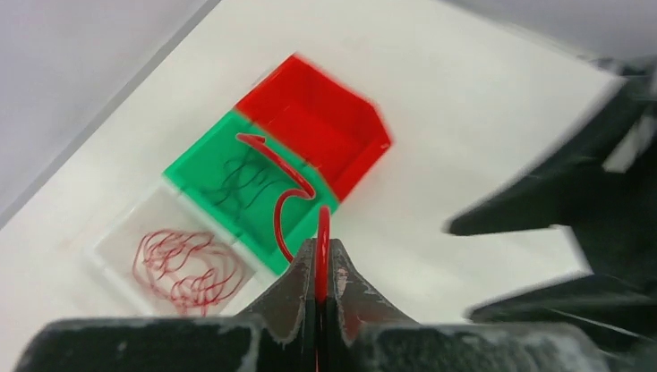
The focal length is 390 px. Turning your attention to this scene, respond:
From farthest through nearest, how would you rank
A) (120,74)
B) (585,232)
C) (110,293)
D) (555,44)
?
(555,44) > (120,74) > (110,293) > (585,232)

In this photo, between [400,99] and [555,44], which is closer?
[400,99]

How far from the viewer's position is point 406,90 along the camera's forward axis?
61.1 centimetres

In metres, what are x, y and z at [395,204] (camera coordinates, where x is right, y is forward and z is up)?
(0.092, 0.533, -0.025)

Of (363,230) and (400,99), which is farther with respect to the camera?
(400,99)

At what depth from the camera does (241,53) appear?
0.637 metres

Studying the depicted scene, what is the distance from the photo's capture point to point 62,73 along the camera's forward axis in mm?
514

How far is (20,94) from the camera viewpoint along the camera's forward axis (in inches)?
18.83

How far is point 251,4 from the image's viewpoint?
2.231ft

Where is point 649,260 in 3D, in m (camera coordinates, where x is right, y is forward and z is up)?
(0.141, 0.167, -0.033)

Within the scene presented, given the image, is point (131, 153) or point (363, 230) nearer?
point (363, 230)

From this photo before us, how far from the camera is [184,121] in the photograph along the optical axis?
0.582 meters

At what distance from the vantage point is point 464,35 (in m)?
0.660

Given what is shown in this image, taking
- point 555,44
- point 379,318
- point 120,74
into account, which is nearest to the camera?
point 379,318

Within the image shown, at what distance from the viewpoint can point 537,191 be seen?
21.2 cm

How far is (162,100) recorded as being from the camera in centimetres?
59.6

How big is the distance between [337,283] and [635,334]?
6.64 inches

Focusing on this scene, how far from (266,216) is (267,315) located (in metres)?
0.445

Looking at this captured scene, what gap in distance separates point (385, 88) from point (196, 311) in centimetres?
42.2

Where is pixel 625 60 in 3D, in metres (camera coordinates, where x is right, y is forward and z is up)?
(0.528, 0.688, 0.224)

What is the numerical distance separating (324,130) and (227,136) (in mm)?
145

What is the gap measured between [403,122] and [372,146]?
0.324 ft

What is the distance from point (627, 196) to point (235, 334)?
0.228 meters
